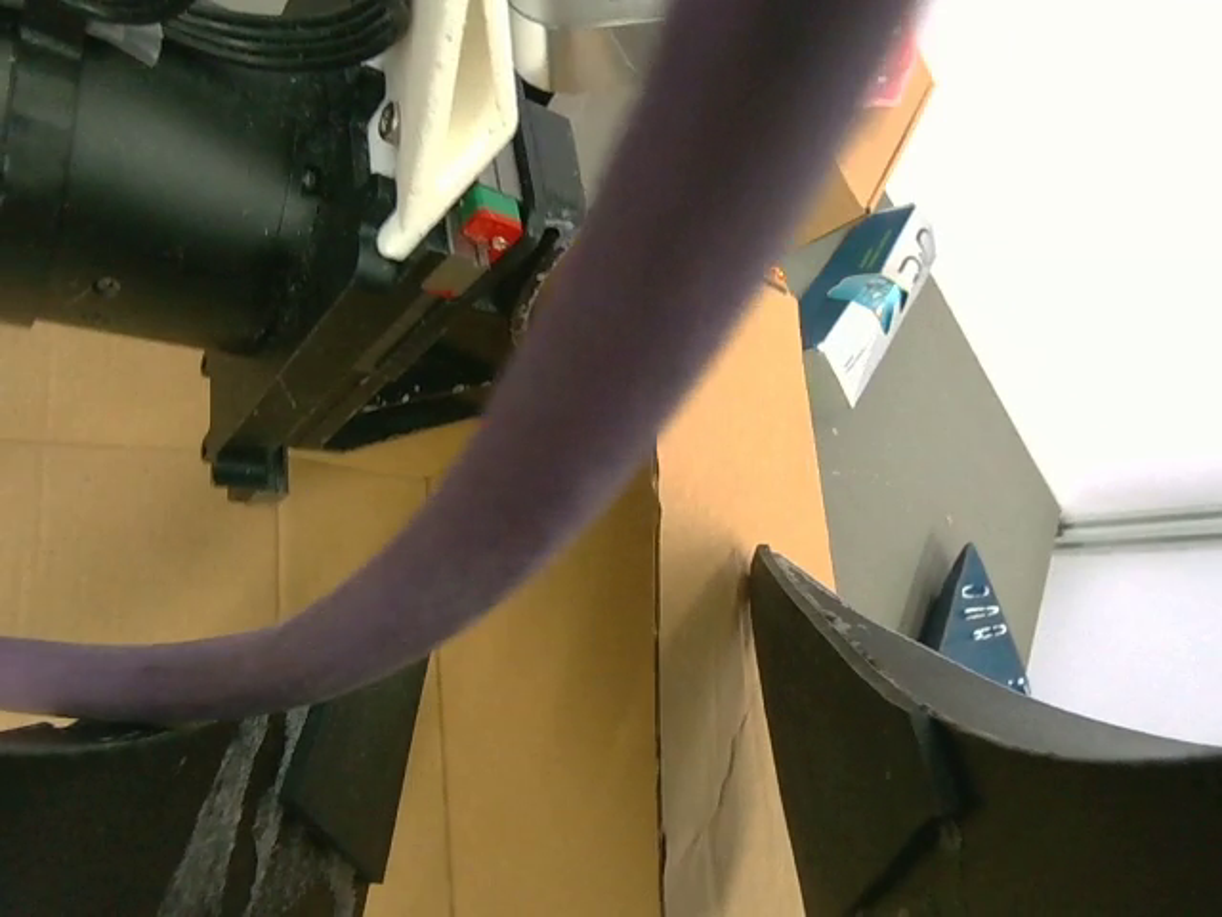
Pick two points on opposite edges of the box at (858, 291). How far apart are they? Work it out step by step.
Real size ≈ 6.5 cm
Endpoints: (822, 270), (904, 318)
Apparent size = √((904 - 822)² + (318 - 270)²) = 95 px
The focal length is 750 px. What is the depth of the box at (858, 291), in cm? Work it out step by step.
Distance from the camera = focal length × real size / apparent size = 750 × 6.5 / 95 = 51.3 cm
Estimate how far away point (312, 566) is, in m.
0.269
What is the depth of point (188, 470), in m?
0.249
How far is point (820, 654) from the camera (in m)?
0.102
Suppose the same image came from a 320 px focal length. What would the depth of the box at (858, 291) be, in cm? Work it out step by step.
Distance from the camera = focal length × real size / apparent size = 320 × 6.5 / 95 = 21.9 cm
